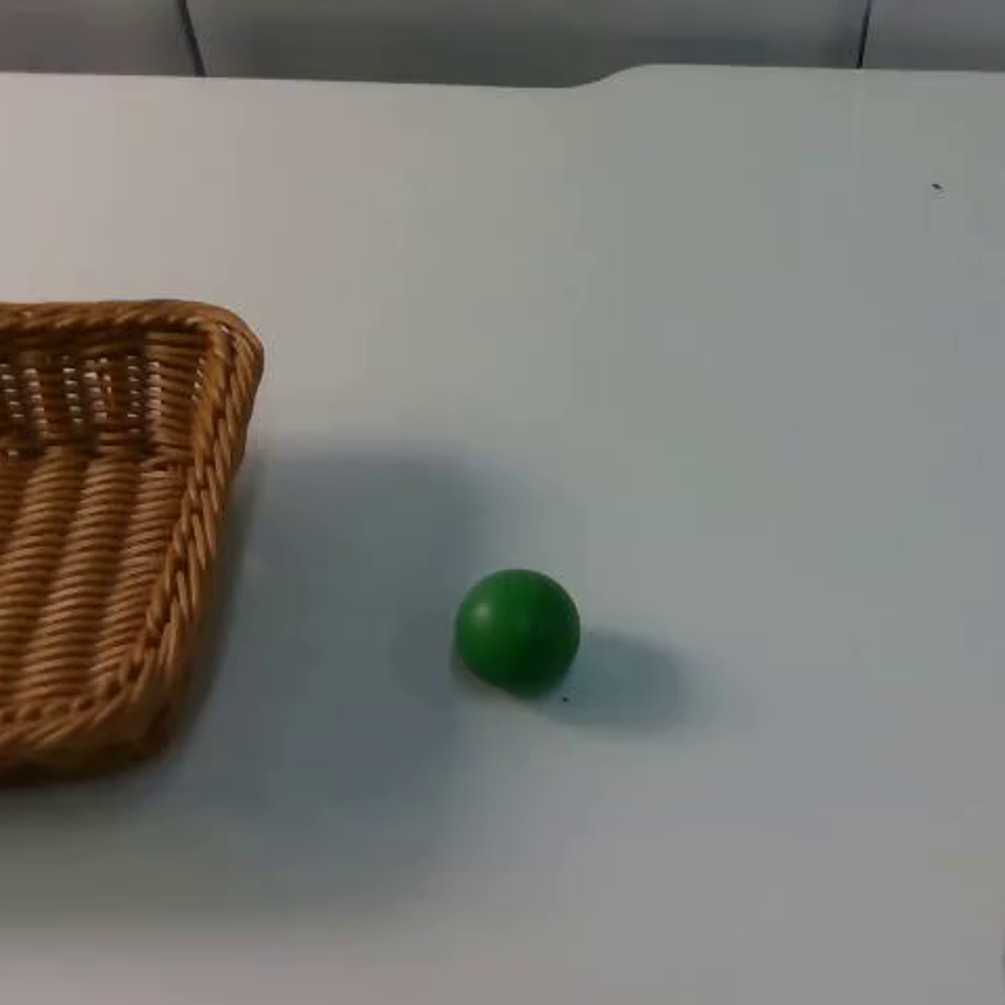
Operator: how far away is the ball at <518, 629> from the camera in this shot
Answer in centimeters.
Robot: 43.1 cm
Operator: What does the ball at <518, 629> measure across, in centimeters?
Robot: 4.3 cm
